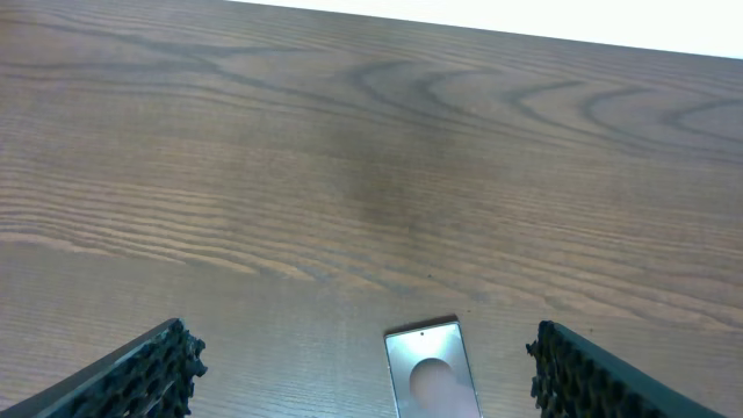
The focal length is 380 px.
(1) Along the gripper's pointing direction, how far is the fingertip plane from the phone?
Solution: 19.5cm
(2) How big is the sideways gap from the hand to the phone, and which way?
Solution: Right 5.1cm
